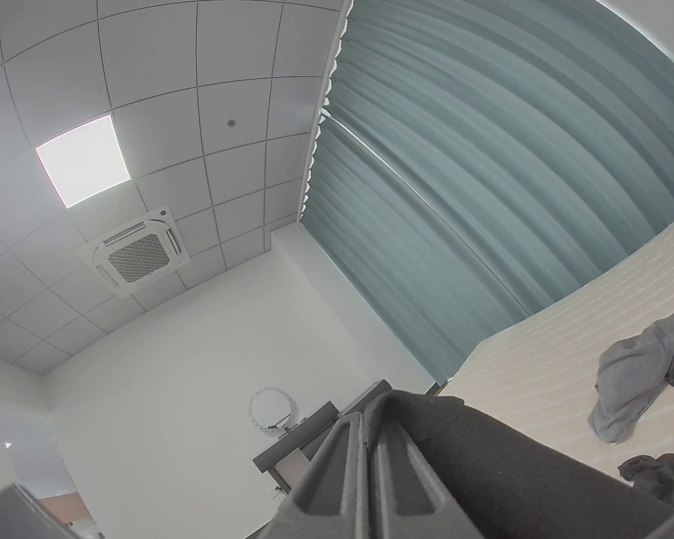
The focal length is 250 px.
Q1. Checking: how far is the spot at pixel (x=288, y=57) from my camera right now?
A1. Roughly 1.71 m.

Q2. please estimate depth for the spot at pixel (x=207, y=254)
A2. Roughly 2.94 m.

Q3. Which object lies further away from the lens, the spot at pixel (x=520, y=101) or the spot at pixel (x=232, y=147)?
A3. The spot at pixel (x=232, y=147).

Q4. What distance separates the spot at pixel (x=257, y=244) from the camera?
A4. Roughly 3.44 m.

Q5. Is the separation between the spot at pixel (x=211, y=265) and the camera under 1 m? Return a boolean.
A5. False

Q6. What is the distance between the spot at pixel (x=257, y=244) and the spot at pixel (x=211, y=265), measured point to point?
A6. Roughly 0.67 m.

